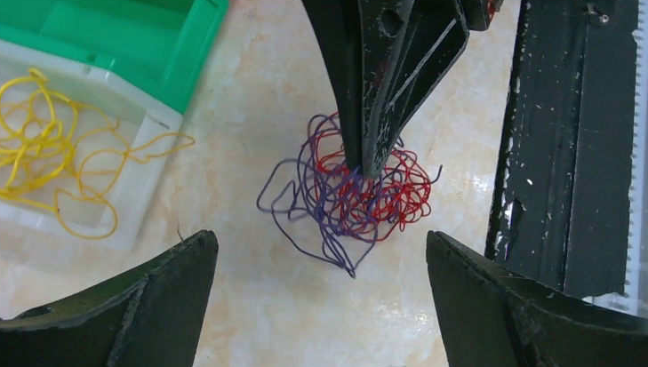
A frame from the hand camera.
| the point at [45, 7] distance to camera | 36.3 cm |
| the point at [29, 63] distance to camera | 27.9 cm |
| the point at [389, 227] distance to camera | 33.8 cm |
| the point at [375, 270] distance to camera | 32.8 cm |
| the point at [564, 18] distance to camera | 40.1 cm |
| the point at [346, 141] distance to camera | 17.8 cm |
